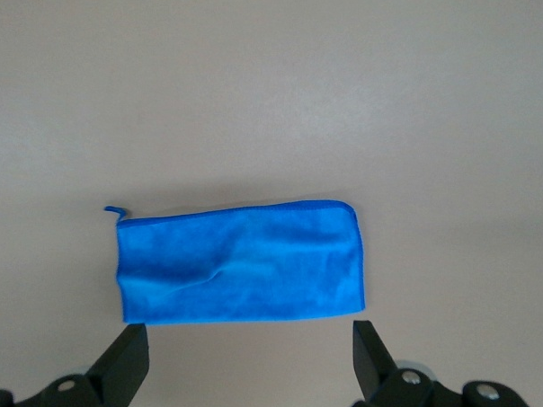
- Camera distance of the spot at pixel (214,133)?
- The distance from the camera to the spot at pixel (214,133) is 39.6 centimetres.
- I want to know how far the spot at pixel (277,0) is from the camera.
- The spot at pixel (277,0) appears at a camera distance of 37.3 centimetres.
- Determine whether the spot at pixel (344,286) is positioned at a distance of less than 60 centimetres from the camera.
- Yes.
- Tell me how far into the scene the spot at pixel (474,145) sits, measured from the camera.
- The z-distance from the camera to the spot at pixel (474,145) is 39.3 centimetres.
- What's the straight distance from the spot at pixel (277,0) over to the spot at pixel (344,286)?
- The distance separating the spot at pixel (277,0) and the spot at pixel (344,286) is roughly 33.1 centimetres.
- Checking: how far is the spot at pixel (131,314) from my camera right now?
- Looking through the camera, the spot at pixel (131,314) is about 41.9 centimetres away.
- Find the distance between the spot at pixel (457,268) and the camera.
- The distance from the camera to the spot at pixel (457,268) is 41.6 centimetres.
